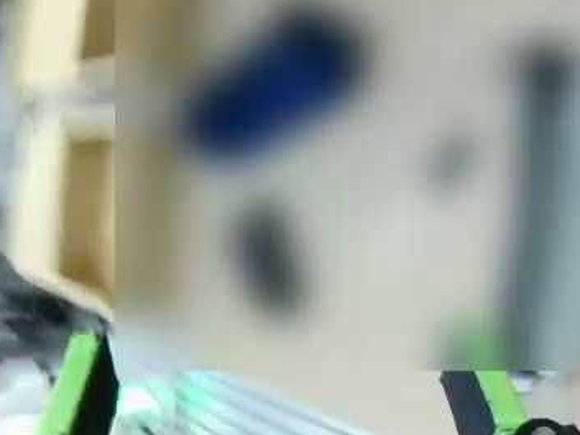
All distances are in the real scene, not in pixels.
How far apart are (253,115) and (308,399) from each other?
0.316m

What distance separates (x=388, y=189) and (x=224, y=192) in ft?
0.769

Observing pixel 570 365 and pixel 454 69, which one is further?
pixel 454 69

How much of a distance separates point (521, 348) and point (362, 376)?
0.531 ft

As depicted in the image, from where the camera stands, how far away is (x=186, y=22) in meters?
0.728

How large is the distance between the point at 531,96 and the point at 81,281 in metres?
0.688

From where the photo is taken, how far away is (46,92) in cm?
88.3

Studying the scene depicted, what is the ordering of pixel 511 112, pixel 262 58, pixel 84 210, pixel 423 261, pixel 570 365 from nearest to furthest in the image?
pixel 570 365
pixel 511 112
pixel 423 261
pixel 262 58
pixel 84 210

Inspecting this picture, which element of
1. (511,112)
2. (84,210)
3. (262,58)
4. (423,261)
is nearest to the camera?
(511,112)

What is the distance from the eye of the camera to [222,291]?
2.279 feet

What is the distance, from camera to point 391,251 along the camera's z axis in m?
0.529

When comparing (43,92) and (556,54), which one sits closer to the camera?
(556,54)

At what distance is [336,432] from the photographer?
743 mm

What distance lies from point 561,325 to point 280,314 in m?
0.301

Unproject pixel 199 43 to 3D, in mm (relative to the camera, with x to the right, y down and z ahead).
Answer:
(-115, -224, 743)

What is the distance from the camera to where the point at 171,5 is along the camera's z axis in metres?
0.711

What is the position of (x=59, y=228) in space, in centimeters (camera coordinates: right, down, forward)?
(-33.8, 1.9, 83.8)

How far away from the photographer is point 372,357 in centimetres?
53.6

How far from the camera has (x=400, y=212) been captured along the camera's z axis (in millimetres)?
526

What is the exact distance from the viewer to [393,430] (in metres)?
0.511

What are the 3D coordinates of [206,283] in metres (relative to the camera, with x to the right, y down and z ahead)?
(-0.100, 0.080, 0.716)

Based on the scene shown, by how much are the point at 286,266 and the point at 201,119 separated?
23.8 centimetres

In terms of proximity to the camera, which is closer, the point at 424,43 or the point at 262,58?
the point at 424,43
